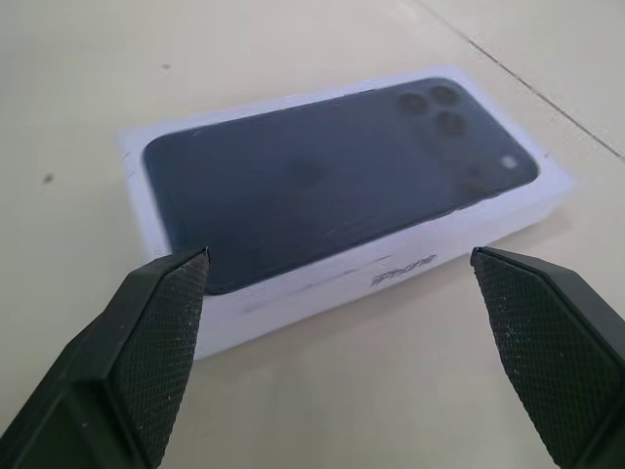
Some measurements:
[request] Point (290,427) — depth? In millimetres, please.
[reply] 118 mm
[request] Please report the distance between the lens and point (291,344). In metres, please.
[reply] 0.135 m
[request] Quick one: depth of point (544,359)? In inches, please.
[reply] 2.9 in
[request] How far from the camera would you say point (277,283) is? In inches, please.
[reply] 4.6 in
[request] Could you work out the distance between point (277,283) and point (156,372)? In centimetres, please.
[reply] 5.2 cm
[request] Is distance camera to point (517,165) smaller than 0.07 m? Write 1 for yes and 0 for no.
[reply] 0
